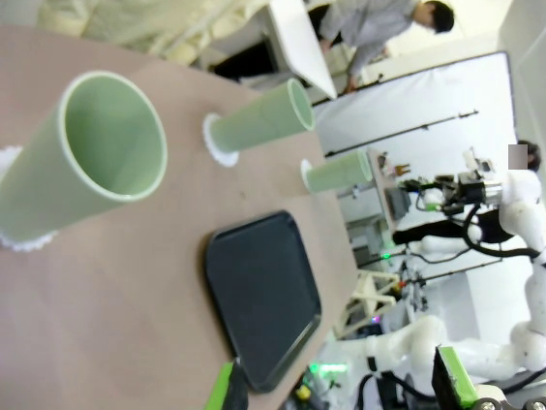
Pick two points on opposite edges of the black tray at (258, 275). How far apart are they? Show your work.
Physical size ≈ 26.1 cm
Opposite edges: (242, 224), (288, 366)
Apparent size = √((288 - 242)² + (366 - 224)²) = 149 px
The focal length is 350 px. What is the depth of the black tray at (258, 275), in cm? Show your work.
Distance from the camera = focal length × physical size / apparent size = 350 × 26.1 / 149 = 61.3 cm
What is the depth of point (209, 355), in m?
0.438
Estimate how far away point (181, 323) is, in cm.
40.8
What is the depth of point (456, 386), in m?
0.101
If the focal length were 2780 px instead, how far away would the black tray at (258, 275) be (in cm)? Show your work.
Distance from the camera = focal length × physical size / apparent size = 2780 × 26.1 / 149 = 487.0 cm
